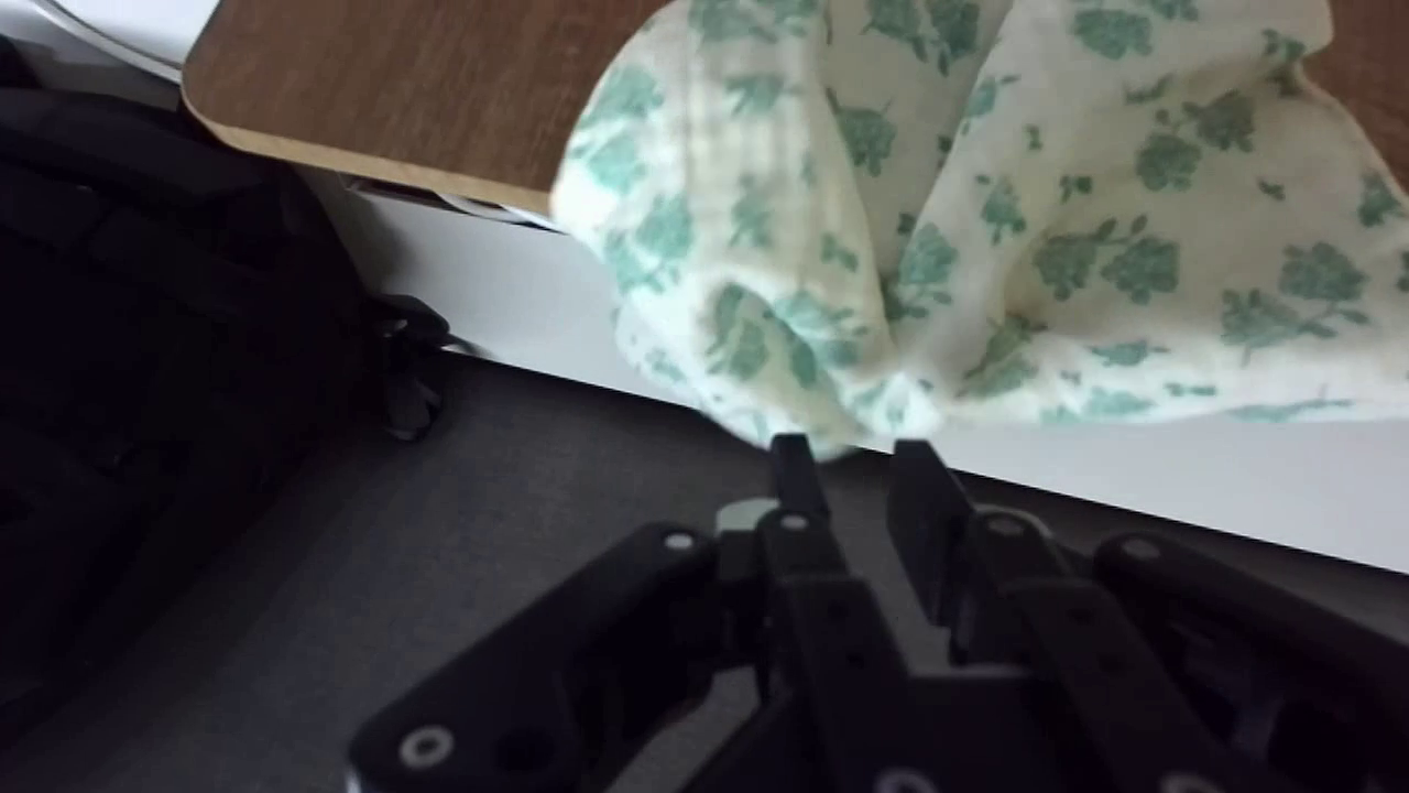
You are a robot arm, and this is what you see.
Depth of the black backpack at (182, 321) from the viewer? 21.0 inches
